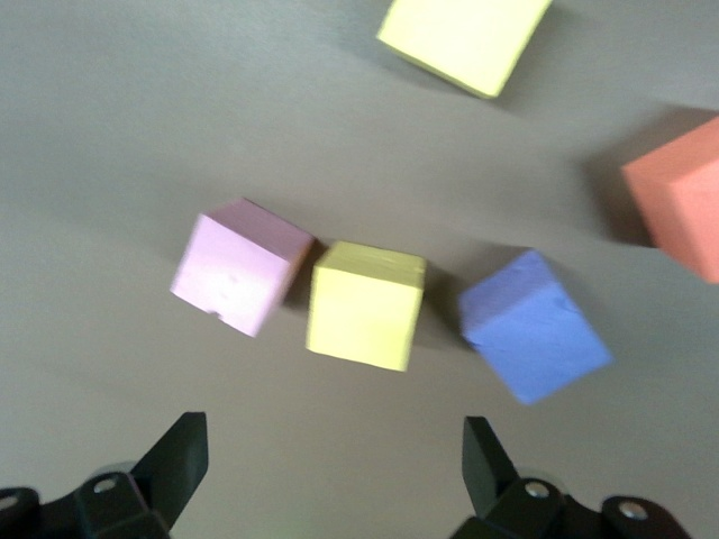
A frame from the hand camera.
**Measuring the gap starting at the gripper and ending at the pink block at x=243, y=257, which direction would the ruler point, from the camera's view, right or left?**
left

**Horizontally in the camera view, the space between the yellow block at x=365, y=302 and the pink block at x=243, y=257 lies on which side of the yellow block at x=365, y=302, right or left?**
left

